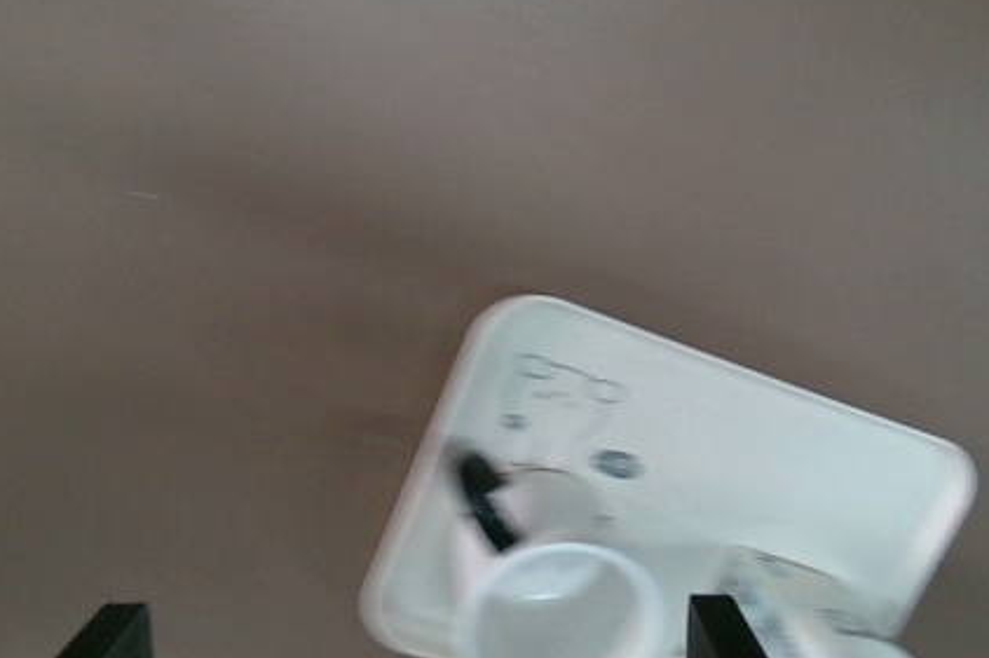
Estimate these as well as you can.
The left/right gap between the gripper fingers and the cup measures 5 centimeters right.
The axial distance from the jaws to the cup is 31 centimeters.
